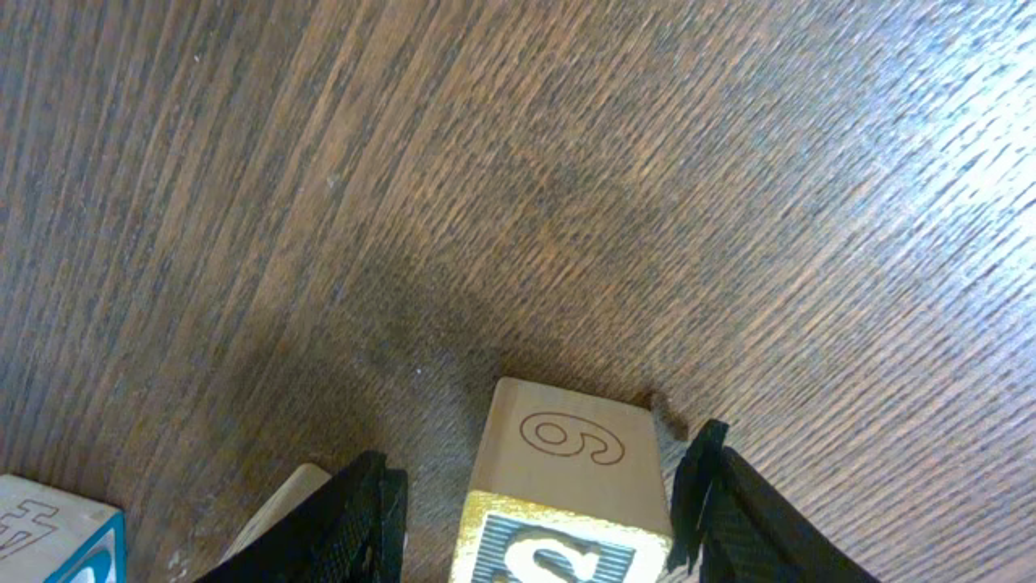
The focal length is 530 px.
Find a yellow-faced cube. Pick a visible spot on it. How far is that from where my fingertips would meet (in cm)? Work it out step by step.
Where the fingertips would meet: pixel (512, 482), depth ≈ 9.5 cm
Yellow-faced cube: pixel (567, 517), depth ≈ 7.5 cm
Ahead = object depth - fingertip depth = 7.5 - 9.5 = -2.0 cm
Right of the fingertips ≈ 0.8 cm
Down from the fingertips ≈ -0.2 cm
Straight-line distance = √(ahead² + right² + down²) = √((-2.0)² + 0.8² + (-0.2)²) = 2.2 cm
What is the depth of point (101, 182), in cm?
10.2
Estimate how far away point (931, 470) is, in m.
0.10
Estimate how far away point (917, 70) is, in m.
0.08
